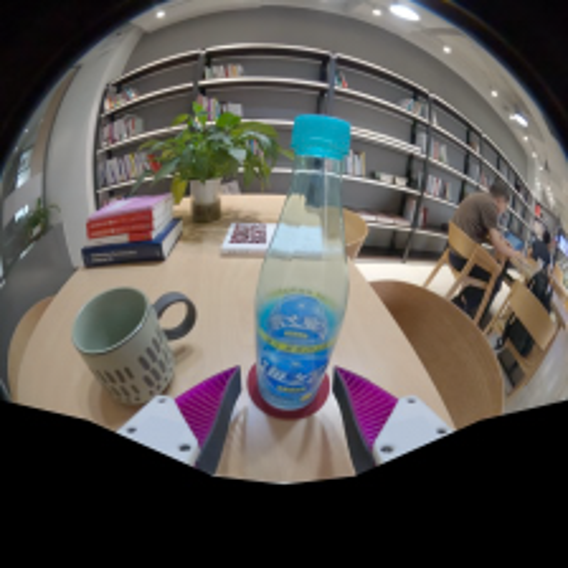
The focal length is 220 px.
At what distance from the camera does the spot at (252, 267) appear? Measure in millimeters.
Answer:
422mm.
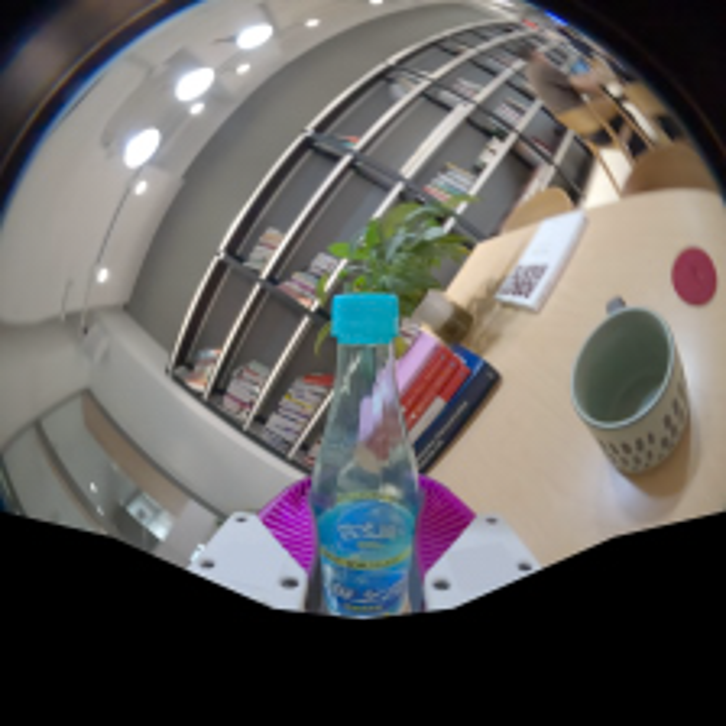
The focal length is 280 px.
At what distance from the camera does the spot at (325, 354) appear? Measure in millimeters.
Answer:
2159mm.
